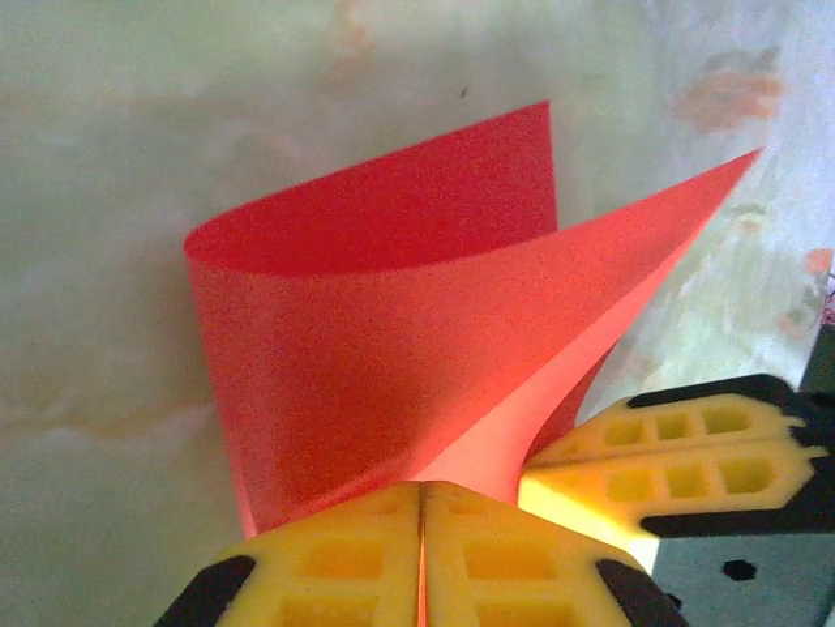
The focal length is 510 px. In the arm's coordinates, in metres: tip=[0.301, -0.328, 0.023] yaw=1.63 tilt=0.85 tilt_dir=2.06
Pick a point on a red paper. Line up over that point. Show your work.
Red paper: at (401, 314)
Spot straight below the gripper: (403, 463)
Offset right in the picture ≈ -0.002 m
Offset up in the picture ≈ 0.029 m
Picture right, in the arm's axes = (cos(yaw), sin(yaw)) = (cos(1.63), sin(1.63)) = (-0.059, 0.998)
Picture up, in the arm's axes = (-sin(yaw), cos(yaw)) = (-0.998, -0.059)
Move = offset right × picture right + offset up × picture up = -0.002 × (-0.059, 0.998) + 0.029 × (-0.998, -0.059) = (-0.029, -0.004) m
Target = tip + move = (0.301, -0.328) + (-0.029, -0.004) = (0.272, -0.332) m
Distance to move = √((-0.029)² + (-0.004)²) = 0.029 m
Lined up already (within 0.02 m)? 0.029 ≥ 0.02, so no
